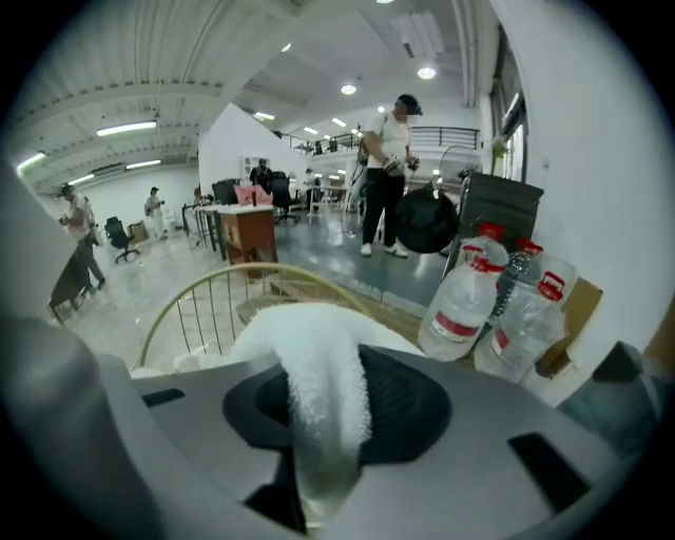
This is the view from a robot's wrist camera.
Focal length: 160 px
Camera-to-point at (342, 280) range?
~1.23 m

Is the separation between the point at (446, 255) and the camera under 0.8 m? (Y/N)
N

what is distance of the point at (333, 230) to the camera
~2.76 m

